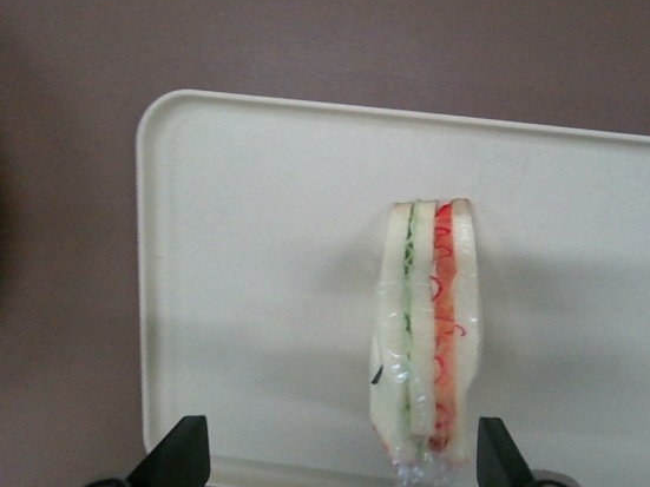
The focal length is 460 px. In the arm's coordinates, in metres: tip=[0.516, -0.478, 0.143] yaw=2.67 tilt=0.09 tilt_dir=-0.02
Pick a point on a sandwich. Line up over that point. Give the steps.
Sandwich: at (425, 336)
Spot straight below the gripper: (369, 341)
Error right in the image ≈ 0.030 m
Error up in the image ≈ 0.007 m
Image right, in the arm's axes = (cos(yaw), sin(yaw)) = (cos(2.67), sin(2.67)) = (-0.891, 0.454)
Image up, in the arm's axes = (-sin(yaw), cos(yaw)) = (-0.454, -0.891)
Move = error right × image right + error up × image up = 0.030 × (-0.891, 0.454) + 0.007 × (-0.454, -0.891) = (-0.030, 0.007) m
Goal = tip + move = (0.516, -0.478) + (-0.030, 0.007) = (0.486, -0.471) m
Length of the move = √((-0.030)² + 0.007²) = 0.031 m
Lined up to begin with (within 0.02 m)? 0.031 ≥ 0.02, so no
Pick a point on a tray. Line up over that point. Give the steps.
Tray: at (237, 222)
Spot straight below the gripper: (369, 341)
Error right in the image ≈ -0.088 m
Error up in the image ≈ 0.061 m
Image right, in the arm's axes = (cos(yaw), sin(yaw)) = (cos(2.67), sin(2.67)) = (-0.891, 0.454)
Image up, in the arm's axes = (-sin(yaw), cos(yaw)) = (-0.454, -0.891)
Move = error right × image right + error up × image up = -0.088 × (-0.891, 0.454) + 0.061 × (-0.454, -0.891) = (0.051, -0.094) m
Goal = tip + move = (0.516, -0.478) + (0.051, -0.094) = (0.567, -0.572) m
Length of the move = √(0.051² + (-0.094)²) = 0.107 m
Lined up to begin with (within 0.02 m)? 0.107 ≥ 0.02, so no
